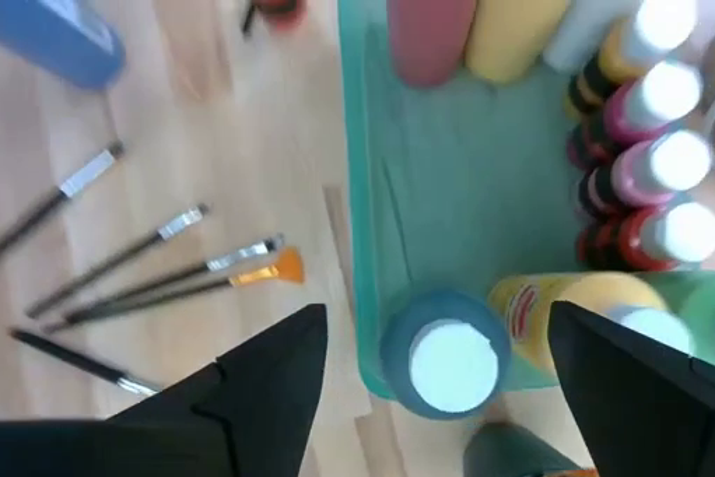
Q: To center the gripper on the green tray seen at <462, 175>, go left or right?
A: Right.
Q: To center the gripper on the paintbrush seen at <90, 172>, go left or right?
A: Left.
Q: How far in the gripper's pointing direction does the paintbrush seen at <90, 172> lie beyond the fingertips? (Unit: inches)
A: Approximately 8 in.
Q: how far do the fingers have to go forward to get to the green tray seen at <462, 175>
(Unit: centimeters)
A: Approximately 21 cm.
